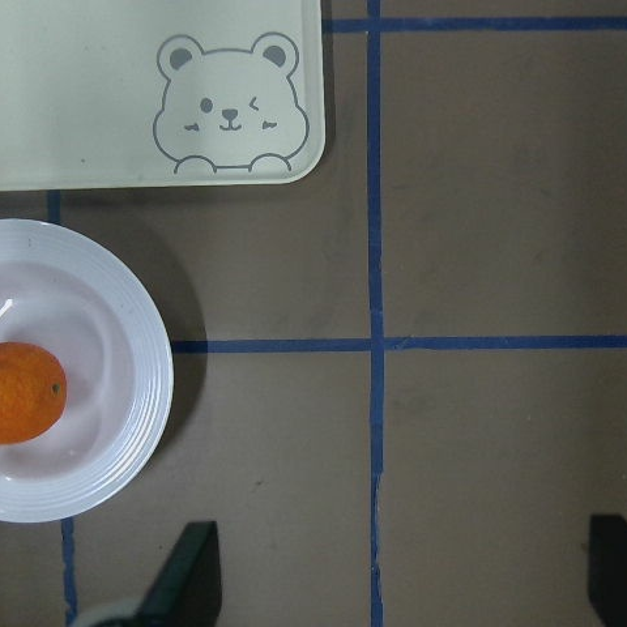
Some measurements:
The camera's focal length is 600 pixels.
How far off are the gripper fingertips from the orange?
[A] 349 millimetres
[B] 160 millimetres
[A]

